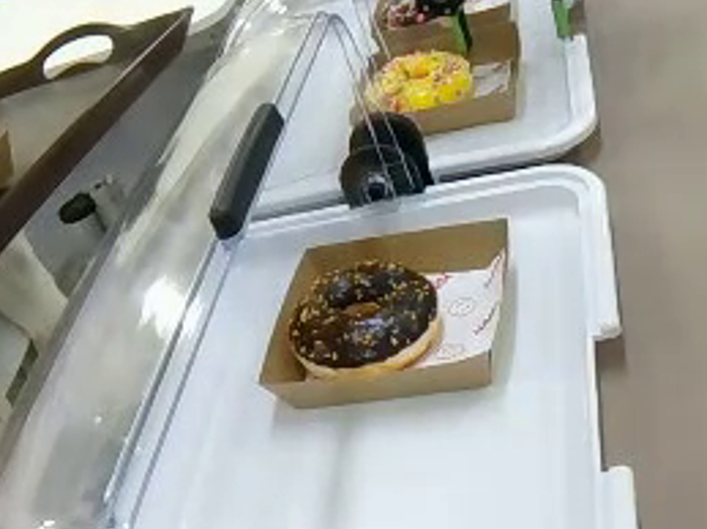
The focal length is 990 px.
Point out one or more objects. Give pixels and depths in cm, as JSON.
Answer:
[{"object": "chocolate donut", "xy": [361, 317], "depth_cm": 59.4}]

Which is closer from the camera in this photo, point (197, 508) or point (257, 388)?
point (197, 508)

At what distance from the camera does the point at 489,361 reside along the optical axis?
53.8cm

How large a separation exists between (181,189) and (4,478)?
160 mm

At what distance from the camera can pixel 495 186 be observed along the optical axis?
2.202 ft

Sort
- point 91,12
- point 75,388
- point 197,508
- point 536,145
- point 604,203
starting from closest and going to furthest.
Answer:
1. point 75,388
2. point 197,508
3. point 604,203
4. point 536,145
5. point 91,12

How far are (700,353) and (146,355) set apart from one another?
31.0 centimetres

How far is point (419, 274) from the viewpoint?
2.001 ft

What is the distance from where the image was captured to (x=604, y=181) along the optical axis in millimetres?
684

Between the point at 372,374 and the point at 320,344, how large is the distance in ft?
0.152

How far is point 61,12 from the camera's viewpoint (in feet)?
5.249

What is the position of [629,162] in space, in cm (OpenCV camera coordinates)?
(19.7, -7.5, 69.0)

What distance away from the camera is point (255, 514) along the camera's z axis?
1.739 feet

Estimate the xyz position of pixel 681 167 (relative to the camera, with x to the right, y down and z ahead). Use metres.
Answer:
(0.228, -0.069, 0.666)

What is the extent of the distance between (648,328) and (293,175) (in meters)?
0.352

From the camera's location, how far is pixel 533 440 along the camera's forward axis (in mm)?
508

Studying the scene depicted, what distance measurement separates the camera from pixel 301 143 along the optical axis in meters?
0.847

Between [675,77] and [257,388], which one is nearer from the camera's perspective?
[257,388]
